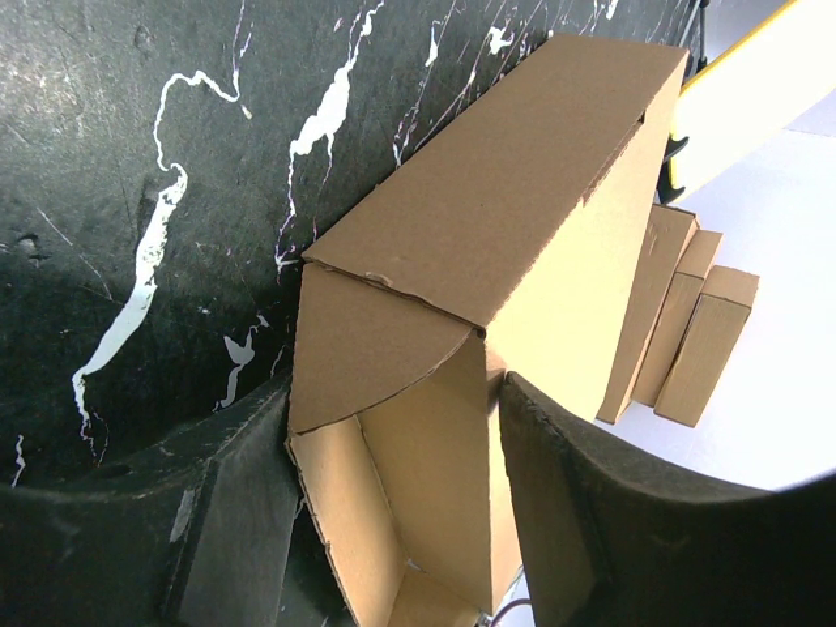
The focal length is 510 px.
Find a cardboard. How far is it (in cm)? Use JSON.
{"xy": [721, 314], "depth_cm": 56.7}
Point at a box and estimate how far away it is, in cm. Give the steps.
Location: (698, 260)
Opposite edges: (639, 402), (709, 231)
Span in the image = sqrt((709 - 639)**2 + (402 - 231)**2) = 185 px
Actual span ~ 23.1 cm
Depth = focal length * actual span / span in the image = 510 * 23.1 / 185 = 63.7 cm
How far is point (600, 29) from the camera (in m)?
0.29
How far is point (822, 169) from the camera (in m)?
0.73
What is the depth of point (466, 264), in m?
0.14
